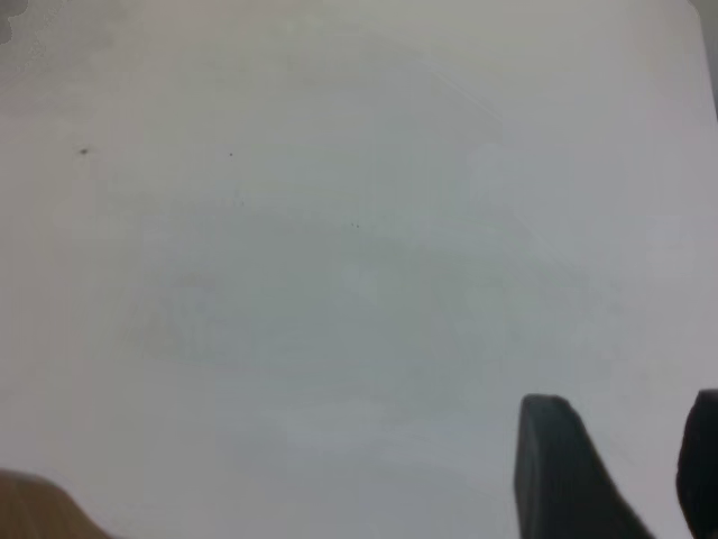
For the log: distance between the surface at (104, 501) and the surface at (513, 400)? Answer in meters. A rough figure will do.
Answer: about 0.26 metres
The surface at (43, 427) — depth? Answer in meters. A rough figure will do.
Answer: about 0.43 metres
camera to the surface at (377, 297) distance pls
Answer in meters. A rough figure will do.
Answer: about 0.49 metres
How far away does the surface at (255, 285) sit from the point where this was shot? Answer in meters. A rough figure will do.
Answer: about 0.49 metres
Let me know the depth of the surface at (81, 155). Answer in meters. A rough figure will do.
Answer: about 0.54 metres
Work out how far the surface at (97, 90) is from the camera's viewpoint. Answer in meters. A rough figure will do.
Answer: about 0.57 metres
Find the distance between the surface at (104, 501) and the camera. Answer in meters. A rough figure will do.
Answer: about 0.41 metres
